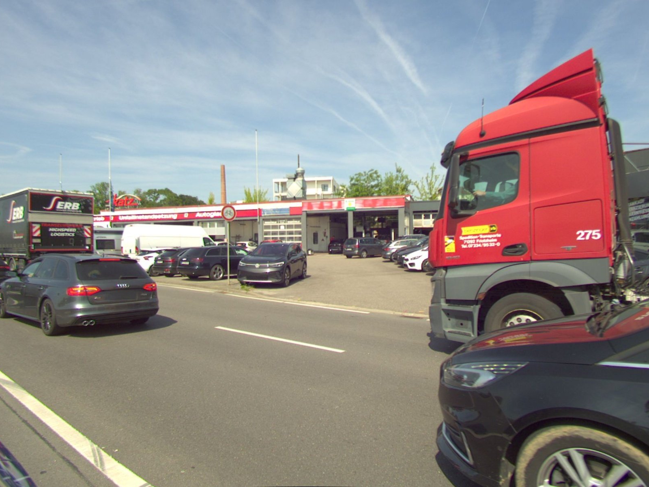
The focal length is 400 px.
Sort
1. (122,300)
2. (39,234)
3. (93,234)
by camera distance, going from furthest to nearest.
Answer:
(93,234)
(39,234)
(122,300)

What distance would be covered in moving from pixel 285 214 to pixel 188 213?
11.1 meters

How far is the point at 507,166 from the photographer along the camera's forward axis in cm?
542

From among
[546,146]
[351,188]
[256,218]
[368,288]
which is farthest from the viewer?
[351,188]

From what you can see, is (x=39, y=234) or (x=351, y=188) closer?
(x=39, y=234)

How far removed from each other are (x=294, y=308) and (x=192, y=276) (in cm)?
775

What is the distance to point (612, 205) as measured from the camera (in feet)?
15.4

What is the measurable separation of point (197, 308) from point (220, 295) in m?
2.86

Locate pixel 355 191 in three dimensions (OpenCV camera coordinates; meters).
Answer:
(4.23, -6.92, 55.97)

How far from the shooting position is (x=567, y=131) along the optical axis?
16.6 feet

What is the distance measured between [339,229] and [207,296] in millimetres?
35482

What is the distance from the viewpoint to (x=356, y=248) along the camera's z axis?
3267 cm

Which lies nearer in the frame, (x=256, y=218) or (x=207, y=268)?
(x=207, y=268)

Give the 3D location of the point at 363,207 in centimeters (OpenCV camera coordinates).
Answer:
(349, -318, 3674)

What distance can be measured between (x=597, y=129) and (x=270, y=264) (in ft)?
36.8

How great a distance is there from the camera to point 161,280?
22.2ft

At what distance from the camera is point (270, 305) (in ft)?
37.2

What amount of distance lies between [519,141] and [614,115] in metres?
0.99

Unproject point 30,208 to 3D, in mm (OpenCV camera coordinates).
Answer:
(-11999, -1388, 16046)

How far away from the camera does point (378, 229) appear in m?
54.6

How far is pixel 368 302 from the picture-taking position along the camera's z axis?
11.3m

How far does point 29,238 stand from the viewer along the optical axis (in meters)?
16.2

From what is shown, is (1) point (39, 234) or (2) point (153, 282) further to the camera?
(1) point (39, 234)
